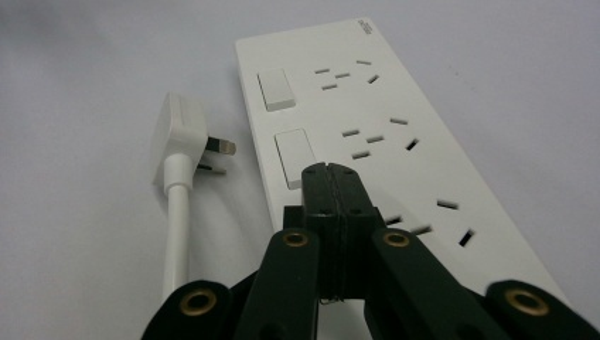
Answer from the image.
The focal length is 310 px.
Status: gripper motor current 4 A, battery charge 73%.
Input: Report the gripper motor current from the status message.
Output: 4 A
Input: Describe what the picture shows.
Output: A dark gripper with closed jaws is in front of a white power strip with switches and sockets, with a white plug and its cord lying to the left on a pale surface.
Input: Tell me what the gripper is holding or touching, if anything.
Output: The gripper's jaws are closed and don't appear to be holding anything.
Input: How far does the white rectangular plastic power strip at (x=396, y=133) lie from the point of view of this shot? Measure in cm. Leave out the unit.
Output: 13.5
